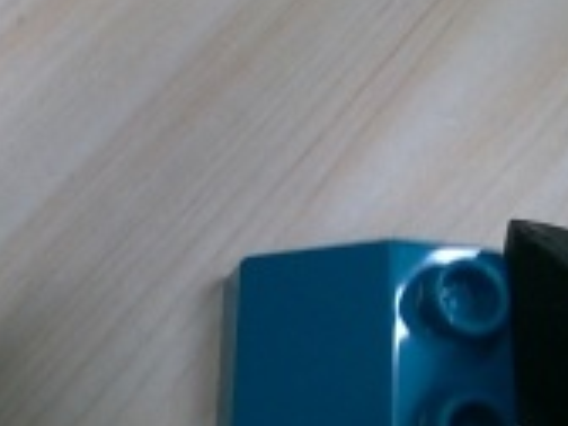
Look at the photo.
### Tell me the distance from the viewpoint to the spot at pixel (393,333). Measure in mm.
Roughly 95mm from the viewpoint.

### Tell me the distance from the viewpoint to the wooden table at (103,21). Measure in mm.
Roughly 131mm from the viewpoint.

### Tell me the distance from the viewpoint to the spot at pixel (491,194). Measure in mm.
Roughly 139mm from the viewpoint.

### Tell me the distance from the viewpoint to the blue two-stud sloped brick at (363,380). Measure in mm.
Roughly 95mm from the viewpoint.

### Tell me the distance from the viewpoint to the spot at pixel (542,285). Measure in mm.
Roughly 91mm from the viewpoint.

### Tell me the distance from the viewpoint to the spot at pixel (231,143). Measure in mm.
Roughly 130mm from the viewpoint.

